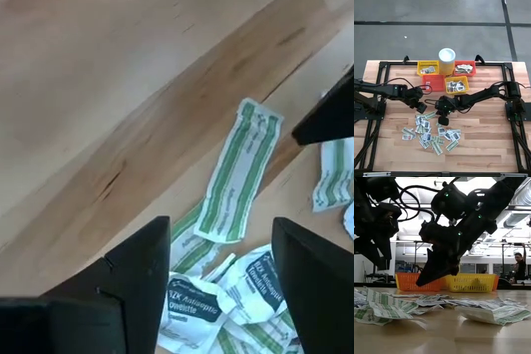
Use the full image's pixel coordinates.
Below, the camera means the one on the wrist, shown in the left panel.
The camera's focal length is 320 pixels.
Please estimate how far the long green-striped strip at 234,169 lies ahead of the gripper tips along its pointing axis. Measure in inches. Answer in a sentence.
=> Depth-wise, along the approach, the long green-striped strip at 234,169 lies in front of the fingers by 3.4 inches.
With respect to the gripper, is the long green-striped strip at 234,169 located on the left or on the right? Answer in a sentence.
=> For alignment with the long green-striped strip at 234,169, the direction of travel is right.
